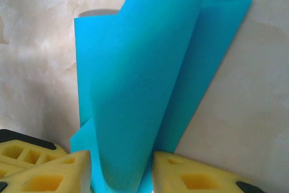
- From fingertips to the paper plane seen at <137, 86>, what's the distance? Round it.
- Around 0.04 m
